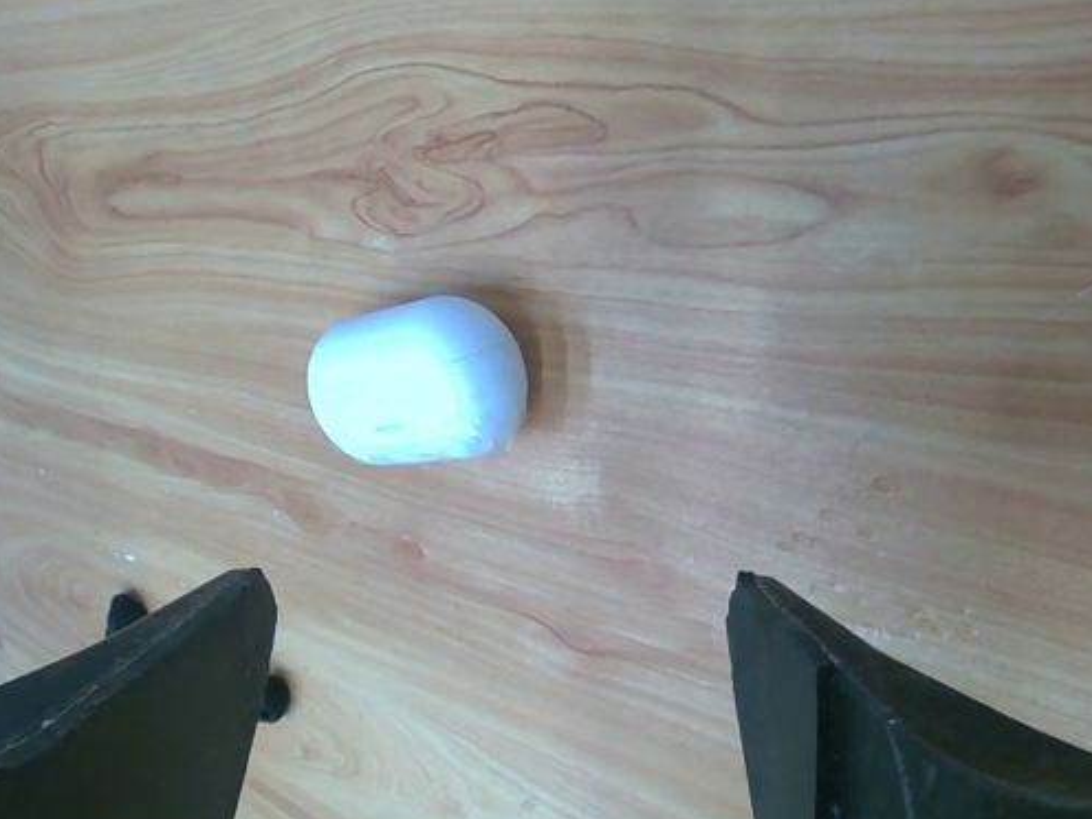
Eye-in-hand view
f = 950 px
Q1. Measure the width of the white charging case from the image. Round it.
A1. 4 centimetres.

